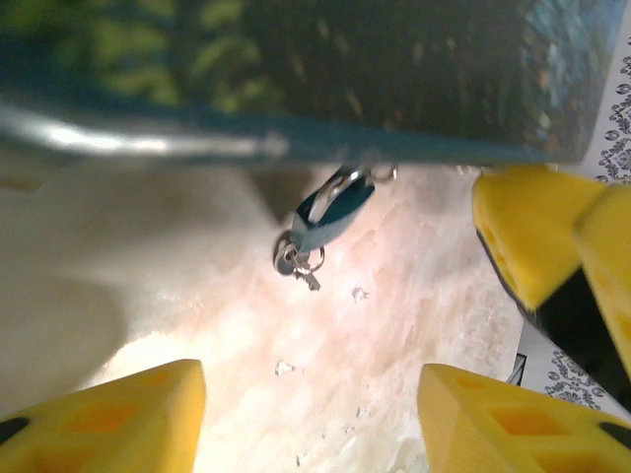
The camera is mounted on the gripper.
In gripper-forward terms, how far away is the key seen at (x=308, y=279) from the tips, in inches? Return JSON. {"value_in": 2.3}
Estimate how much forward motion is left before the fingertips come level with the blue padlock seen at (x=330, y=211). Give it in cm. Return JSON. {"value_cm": 3.2}
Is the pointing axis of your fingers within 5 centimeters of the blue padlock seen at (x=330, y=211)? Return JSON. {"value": true}
